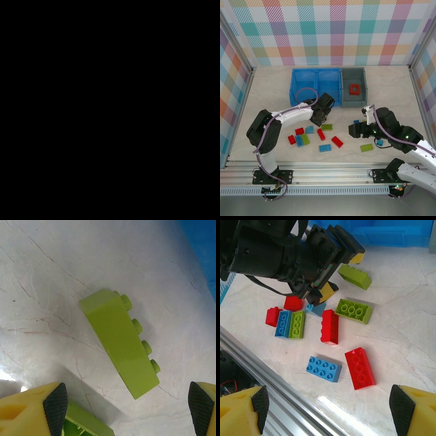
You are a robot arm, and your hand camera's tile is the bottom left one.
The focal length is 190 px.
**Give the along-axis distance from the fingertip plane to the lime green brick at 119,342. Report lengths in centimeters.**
1.8 cm

